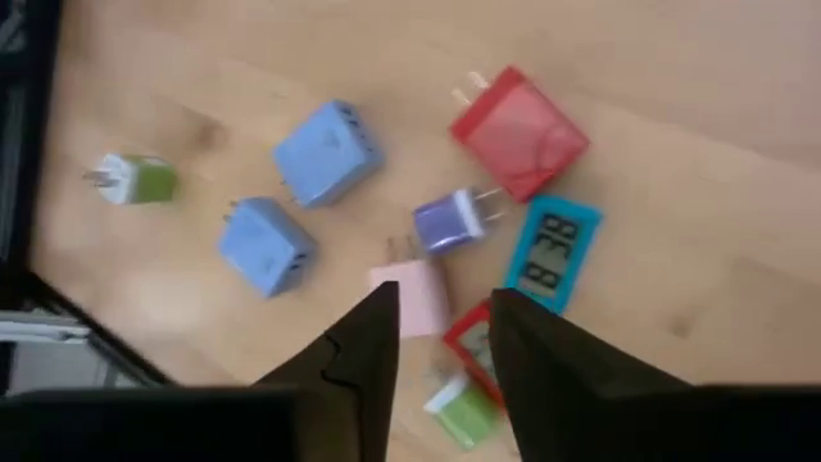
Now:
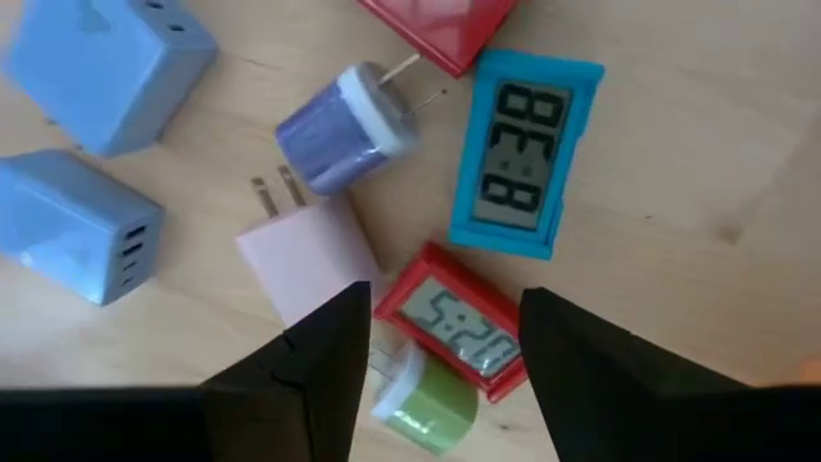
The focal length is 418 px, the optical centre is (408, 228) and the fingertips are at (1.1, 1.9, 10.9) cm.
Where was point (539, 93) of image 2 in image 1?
[565, 220]
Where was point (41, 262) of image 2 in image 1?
[240, 261]
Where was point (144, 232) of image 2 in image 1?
[304, 258]
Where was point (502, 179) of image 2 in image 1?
[538, 265]
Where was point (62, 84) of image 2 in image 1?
[301, 166]
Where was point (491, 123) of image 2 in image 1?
[536, 232]
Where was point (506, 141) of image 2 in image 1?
[543, 244]
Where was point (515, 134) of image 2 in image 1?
[549, 240]
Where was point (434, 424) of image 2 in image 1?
[464, 424]
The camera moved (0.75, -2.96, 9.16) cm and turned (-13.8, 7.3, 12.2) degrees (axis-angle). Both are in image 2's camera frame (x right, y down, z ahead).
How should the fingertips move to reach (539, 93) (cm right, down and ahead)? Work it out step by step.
Same point in image 1: (565, 220)
Lens distortion: small
Without the rotation = (565, 220) rotated by (13.8, -7.3, -12.2) degrees = (496, 92)
Disparity in x = 496 − 539 = -43 px
Pixels from centre = 496 − 408 = 88 px
Depth = (focal length × move right − pixels from centre × move ahead) ÷ disparity = (418 × 0.75 − 88 × 9.16) ÷ (-43) = (313.5 − 806.08) ÷ (-43) = -492.58 ÷ (-43) = 11.5 cm
Right of the camera = (x − centre x) × depth ÷ focal length = (539 − 408) × 11.5 ÷ 418 = 3.6 cm
Down from the camera = (y − centre y) × depth ÷ focal length = (93 − 228) × 11.5 ÷ 418 = -3.7 cm
Offset = (right, down, depth) − fingertips = (3.6, -3.7, 11.5) − (1.1, 1.9, 10.9) = (2.5, -5.6, 0.6) cm
If I closed now, would that point be between the fingertips? no
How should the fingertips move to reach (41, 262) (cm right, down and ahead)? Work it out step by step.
Same point in image 1: (240, 261)
Lens distortion: small
Without the rotation = (240, 261) rotated by (13.8, -7.3, -12.2) degrees = (175, 202)
Disparity in x = 175 − 41 = 134 px
Pixels from centre = 175 − 408 = -233 px
Depth = (focal length × move right − pixels from centre × move ahead) ÷ disparity = (418 × 0.75 − (-233) × 9.16) ÷ 134 = (313.5 − (-2134.28)) ÷ 134 = 2447.78 ÷ 134 = 18.3 cm
Right of the camera ≈ -16.3 cm
Down from the camera ≈ 1.5 cm
Offset = (right, down, depth) − fingertips = (-16.3, 1.5, 18.3) − (1.1, 1.9, 10.9) = (-17.4, -0.4, 7.4) cm
If I closed now, would that point be between the fingertips? no
